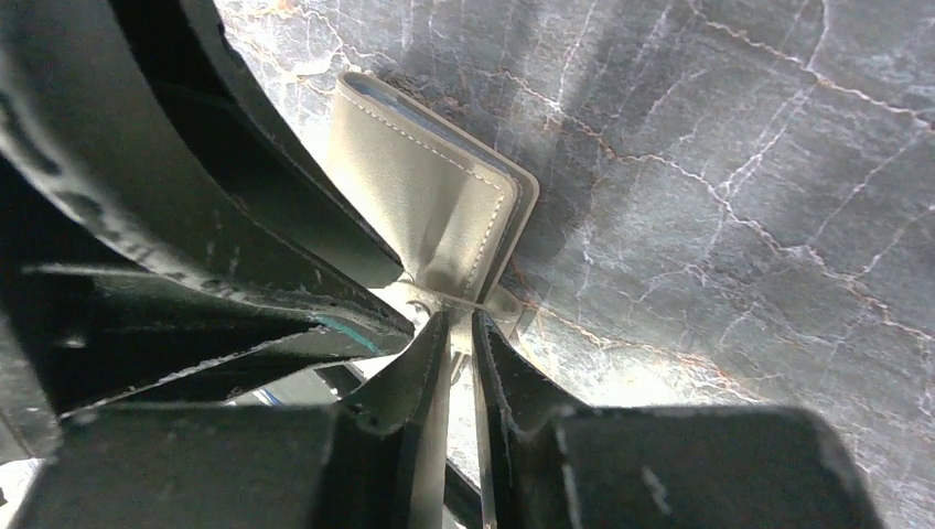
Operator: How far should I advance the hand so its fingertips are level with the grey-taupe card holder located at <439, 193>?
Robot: ~2.5 cm
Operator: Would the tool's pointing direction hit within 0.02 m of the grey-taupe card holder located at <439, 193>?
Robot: No
